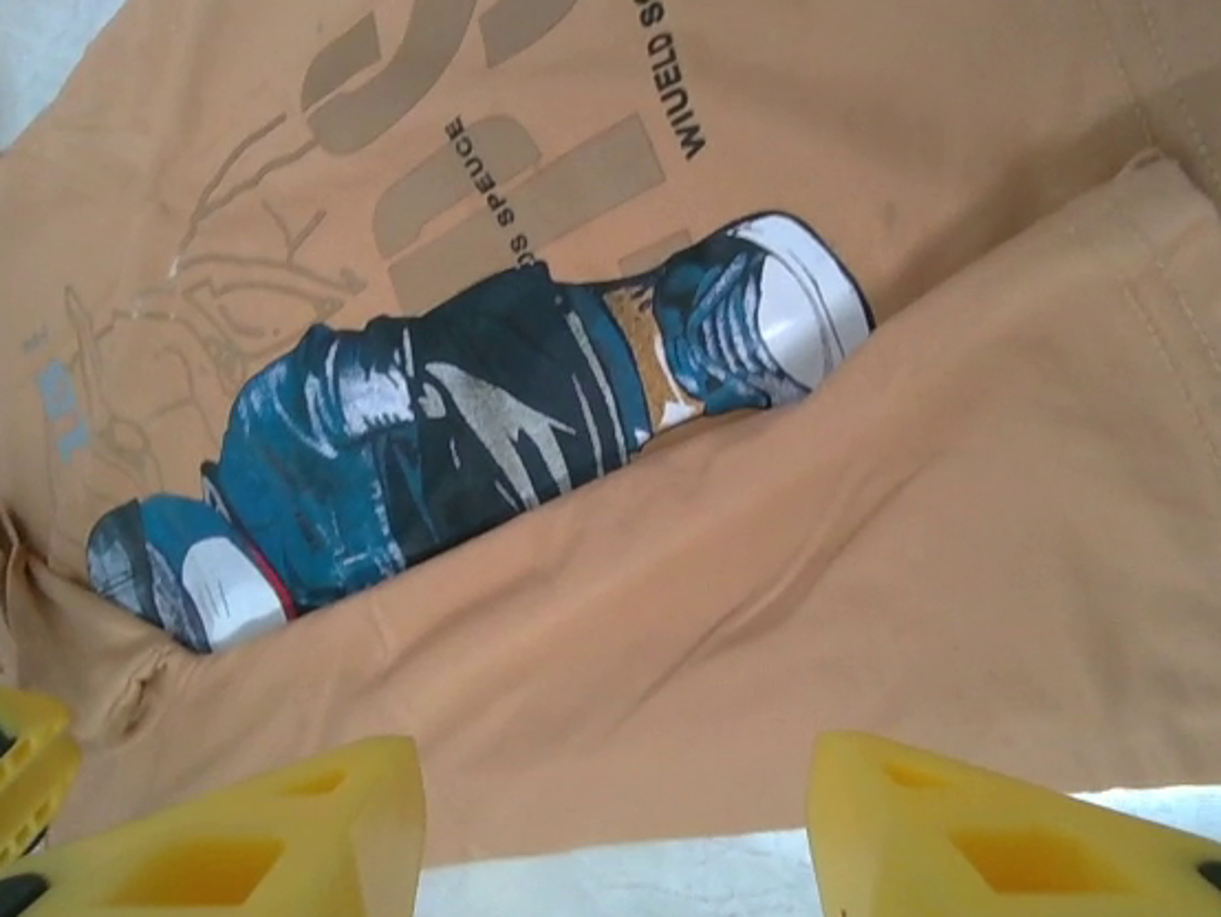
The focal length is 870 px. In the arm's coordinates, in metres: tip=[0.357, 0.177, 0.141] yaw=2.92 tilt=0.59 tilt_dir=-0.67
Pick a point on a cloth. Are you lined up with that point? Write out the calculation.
Cloth: pixel (1017, 549)
Where the gripper would land: (894, 499)
Offset right in the image: about 0.026 m
Offset up in the image: about -0.008 m
Image right, in the arm's axes = (cos(yaw), sin(yaw)) = (cos(2.92), sin(2.92)) = (-0.976, 0.220)
Image up, in the arm's axes = (-sin(yaw), cos(yaw)) = (-0.220, -0.976)
Move = offset right * image right + offset up * image up = 0.026 * (-0.976, 0.220) + (-0.008) * (-0.220, -0.976) = (-0.024, 0.014) m
New position = tip + move = (0.357, 0.177) + (-0.024, 0.014) = (0.333, 0.191) m
Distance to move = sqrt((-0.024)^2 + 0.014^2) = 0.028 m
Lined up (within 0.02 m)? 0.028 >= 0.02, so no
